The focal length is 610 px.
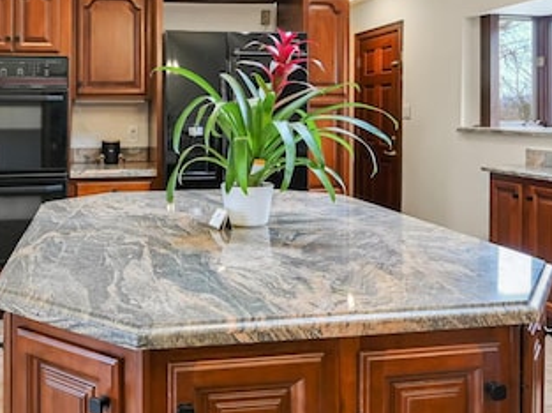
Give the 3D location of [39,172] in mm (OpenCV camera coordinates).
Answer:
(-1466, -210, 3601)

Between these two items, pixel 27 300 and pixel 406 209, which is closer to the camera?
pixel 27 300

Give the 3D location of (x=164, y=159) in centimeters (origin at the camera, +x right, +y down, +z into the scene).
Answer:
(-74, -31, 396)

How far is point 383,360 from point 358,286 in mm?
158

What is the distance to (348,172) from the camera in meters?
4.83

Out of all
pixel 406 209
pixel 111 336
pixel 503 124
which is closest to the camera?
pixel 111 336

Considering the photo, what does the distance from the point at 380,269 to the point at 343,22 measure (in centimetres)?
345

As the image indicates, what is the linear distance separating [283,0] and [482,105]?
172cm

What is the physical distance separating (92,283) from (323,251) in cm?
63

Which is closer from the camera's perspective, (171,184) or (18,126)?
(171,184)

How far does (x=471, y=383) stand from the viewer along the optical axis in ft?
4.23

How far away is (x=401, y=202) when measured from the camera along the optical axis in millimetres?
5956

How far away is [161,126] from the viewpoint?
395 centimetres

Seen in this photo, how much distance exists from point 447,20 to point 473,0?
0.34 m

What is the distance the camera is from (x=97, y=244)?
1607 mm

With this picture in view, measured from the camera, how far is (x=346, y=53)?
4.57 meters

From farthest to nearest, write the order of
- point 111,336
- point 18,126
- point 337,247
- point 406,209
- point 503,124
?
point 406,209
point 503,124
point 18,126
point 337,247
point 111,336

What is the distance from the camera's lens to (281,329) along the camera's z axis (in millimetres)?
1108

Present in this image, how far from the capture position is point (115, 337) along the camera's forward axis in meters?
1.04

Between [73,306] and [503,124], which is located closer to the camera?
[73,306]

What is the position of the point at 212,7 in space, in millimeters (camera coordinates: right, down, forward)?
(-498, -1556, 4623)

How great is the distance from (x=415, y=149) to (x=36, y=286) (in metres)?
4.80

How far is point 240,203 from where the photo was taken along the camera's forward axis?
1.90 metres
